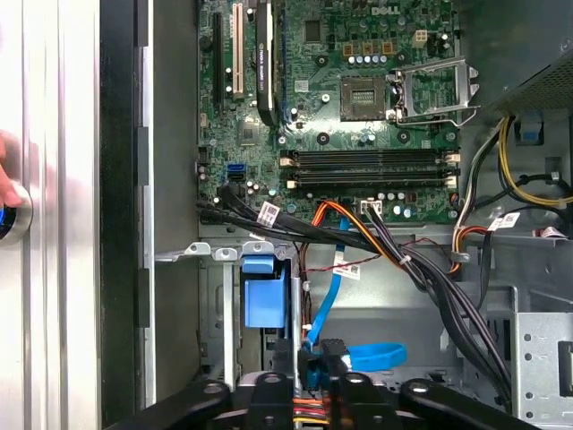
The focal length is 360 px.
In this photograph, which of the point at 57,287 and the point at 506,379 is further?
the point at 57,287

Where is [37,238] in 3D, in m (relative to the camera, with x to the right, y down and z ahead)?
(-0.268, 0.022, 0.381)

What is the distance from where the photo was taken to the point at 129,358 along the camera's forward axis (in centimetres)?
18.7

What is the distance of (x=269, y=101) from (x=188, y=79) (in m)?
0.096

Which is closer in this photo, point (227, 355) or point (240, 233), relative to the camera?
point (227, 355)

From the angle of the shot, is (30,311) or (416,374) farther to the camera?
(30,311)

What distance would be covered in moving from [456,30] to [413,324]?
0.943 feet

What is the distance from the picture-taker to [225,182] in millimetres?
344

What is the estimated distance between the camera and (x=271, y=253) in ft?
0.654

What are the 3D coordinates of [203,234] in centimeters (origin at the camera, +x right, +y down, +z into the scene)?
(-8.0, 1.5, 35.5)

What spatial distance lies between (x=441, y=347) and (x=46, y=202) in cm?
41.6

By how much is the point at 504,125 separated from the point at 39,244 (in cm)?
48.0

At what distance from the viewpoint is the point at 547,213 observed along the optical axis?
0.305 metres

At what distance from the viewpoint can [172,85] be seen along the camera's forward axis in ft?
0.916

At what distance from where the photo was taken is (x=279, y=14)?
313mm

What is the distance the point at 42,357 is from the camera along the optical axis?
14.87 inches

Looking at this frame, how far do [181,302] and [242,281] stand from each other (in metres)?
0.126

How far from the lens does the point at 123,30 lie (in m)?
0.189

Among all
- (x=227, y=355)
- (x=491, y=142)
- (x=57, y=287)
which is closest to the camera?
(x=227, y=355)

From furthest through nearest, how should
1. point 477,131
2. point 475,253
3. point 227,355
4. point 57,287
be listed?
point 57,287 > point 477,131 > point 475,253 > point 227,355

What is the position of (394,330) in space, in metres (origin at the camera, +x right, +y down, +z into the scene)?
(0.109, 0.110, 0.352)

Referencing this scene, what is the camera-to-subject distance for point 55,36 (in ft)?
1.250

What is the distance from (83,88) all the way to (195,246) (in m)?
0.288
